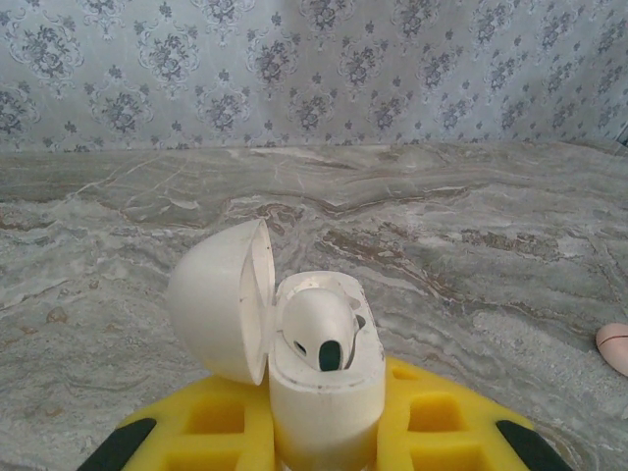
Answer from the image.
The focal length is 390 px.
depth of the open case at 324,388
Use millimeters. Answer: around 57mm
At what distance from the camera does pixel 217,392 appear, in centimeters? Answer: around 7.0cm
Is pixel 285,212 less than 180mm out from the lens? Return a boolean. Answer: false
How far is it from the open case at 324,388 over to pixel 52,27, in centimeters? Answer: around 46.6cm
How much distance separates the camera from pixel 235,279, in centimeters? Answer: around 6.2cm
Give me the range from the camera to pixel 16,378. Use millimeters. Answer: around 246mm
